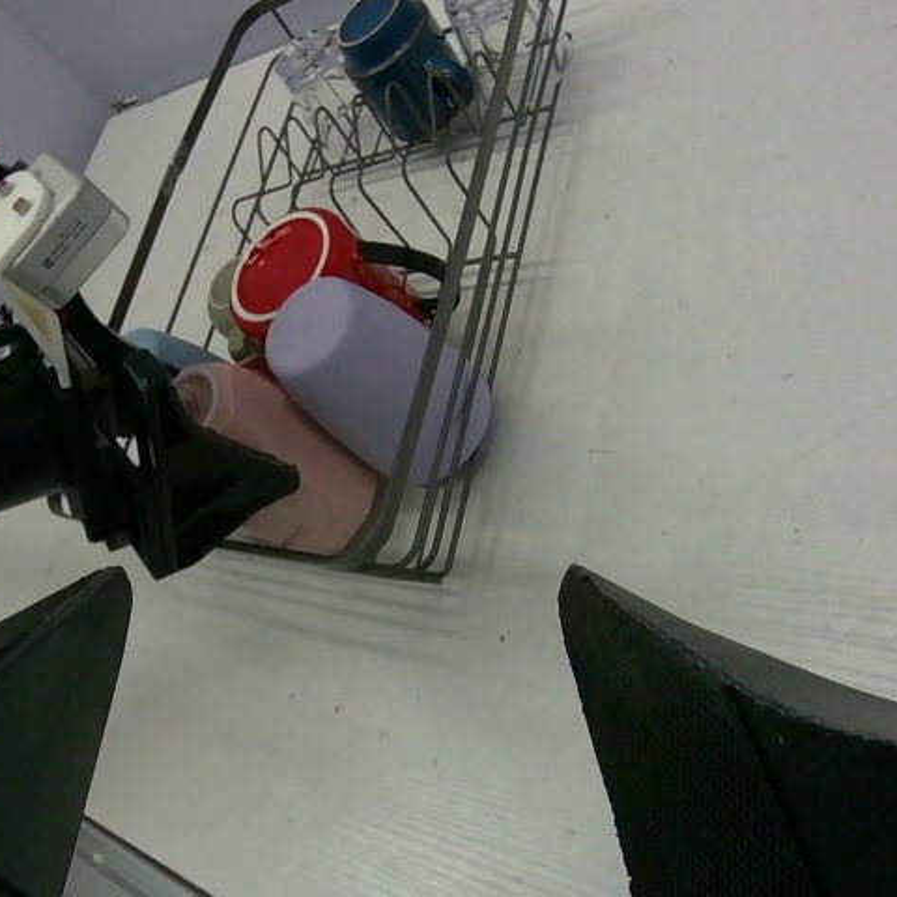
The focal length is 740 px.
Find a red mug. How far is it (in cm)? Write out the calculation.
Pixel: (309, 243)
Endpoints: (234, 283), (432, 256)
Size in the image = sqrt((432 - 234)**2 + (283 - 256)**2) = 200 px
Actual size ~ 11.1 cm
Distance from the camera = focal length * actual size / size in the image = 740 * 11.1 / 200 = 41.1 cm
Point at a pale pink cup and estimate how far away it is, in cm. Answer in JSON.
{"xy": [230, 400], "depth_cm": 34.0}
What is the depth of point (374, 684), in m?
0.393
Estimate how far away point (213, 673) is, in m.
0.463
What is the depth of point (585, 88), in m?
0.464
